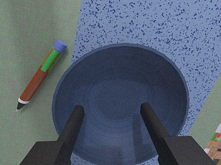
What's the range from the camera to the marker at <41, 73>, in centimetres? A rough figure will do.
13 centimetres from the camera.
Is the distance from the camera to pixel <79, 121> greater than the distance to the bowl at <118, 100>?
No
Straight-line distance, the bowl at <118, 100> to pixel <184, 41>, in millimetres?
Around 137 millimetres, point to point.
